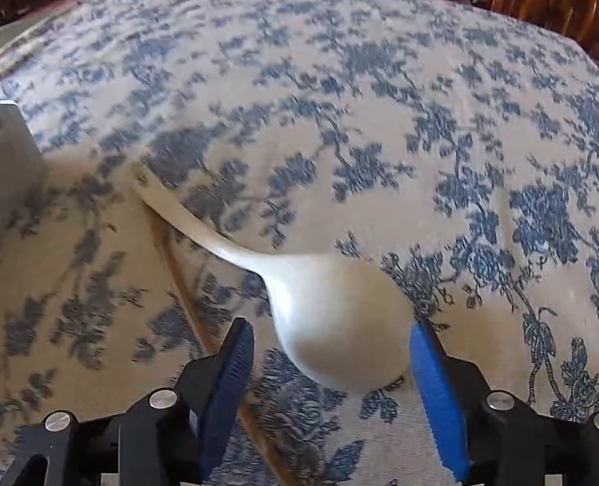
Question: How far away does point (x=390, y=476) sit from the point where this was shot in cm? A rough figure will do. Return JSON.
Answer: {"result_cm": 11}

Question: How far away does point (x=244, y=238) sit from the point where this was shot in cm? A rough figure will do. Return JSON.
Answer: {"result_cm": 18}

Question: How far away does point (x=362, y=401) sit from the point where this was shot in cm? A rough figure will do. Return JSON.
Answer: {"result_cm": 13}

